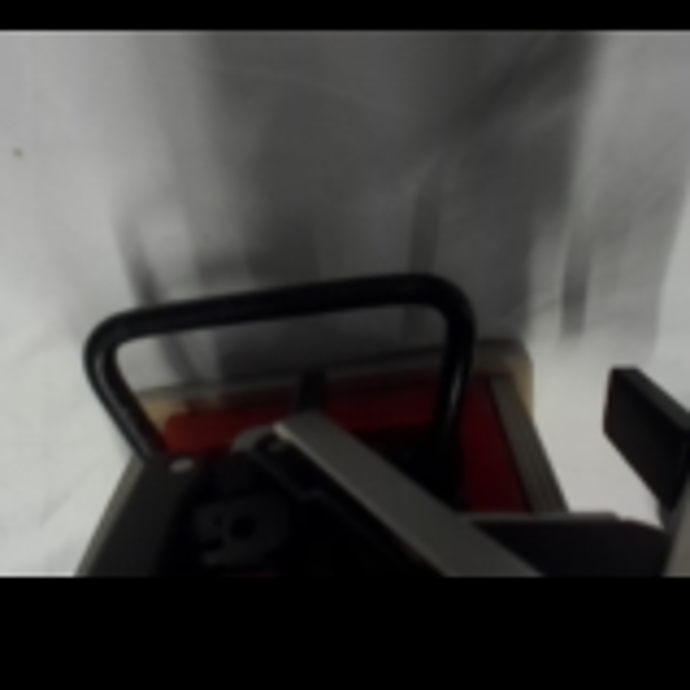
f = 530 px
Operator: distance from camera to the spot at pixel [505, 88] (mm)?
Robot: The spot at pixel [505, 88] sits about 144 mm away.
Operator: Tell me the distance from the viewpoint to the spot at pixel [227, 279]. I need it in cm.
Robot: It's roughly 17.9 cm from the lens.
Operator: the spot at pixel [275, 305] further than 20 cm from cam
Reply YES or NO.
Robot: NO
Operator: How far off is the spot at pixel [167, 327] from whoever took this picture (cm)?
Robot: Roughly 13.4 cm from the viewpoint.
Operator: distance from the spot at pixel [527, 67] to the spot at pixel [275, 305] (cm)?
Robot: Estimated: 9.7 cm.
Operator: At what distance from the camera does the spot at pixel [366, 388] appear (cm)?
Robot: The spot at pixel [366, 388] sits about 19.1 cm away.
